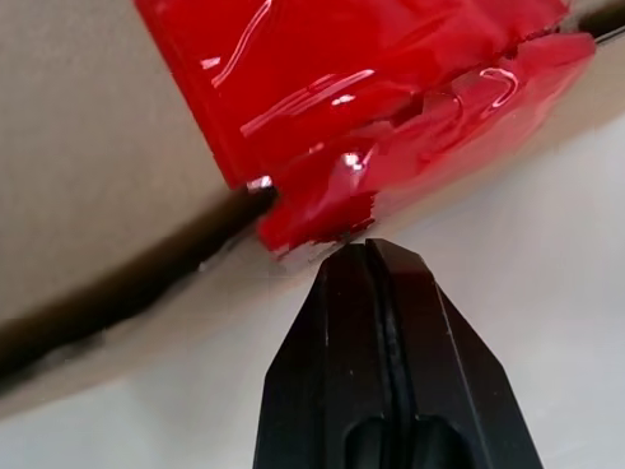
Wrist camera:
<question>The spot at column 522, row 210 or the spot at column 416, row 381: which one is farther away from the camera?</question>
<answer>spot at column 522, row 210</answer>
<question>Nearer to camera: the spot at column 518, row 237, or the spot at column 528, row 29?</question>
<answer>spot at column 528, row 29</answer>
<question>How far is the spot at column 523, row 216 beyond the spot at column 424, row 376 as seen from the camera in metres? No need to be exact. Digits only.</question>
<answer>0.06</answer>
